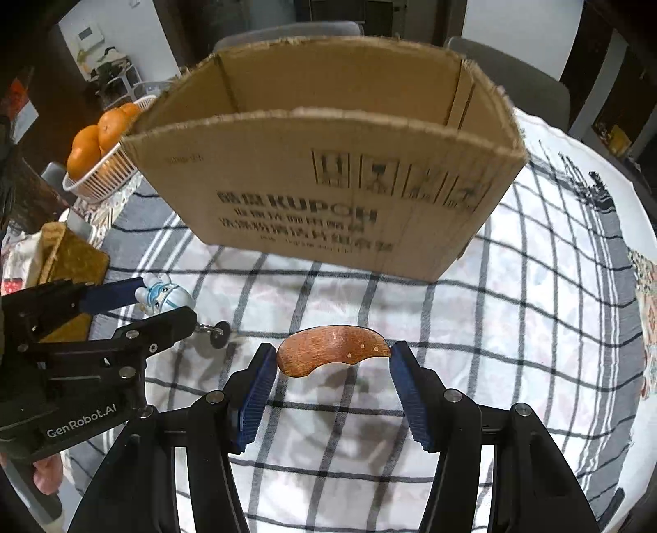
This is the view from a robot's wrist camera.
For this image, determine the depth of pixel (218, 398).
7.5 cm from the camera.
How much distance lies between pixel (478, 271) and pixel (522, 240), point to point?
Around 8.2 cm, point to point.
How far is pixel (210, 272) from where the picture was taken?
Pixel (210, 272) sits about 23.0 cm away.
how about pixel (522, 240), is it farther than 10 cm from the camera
yes
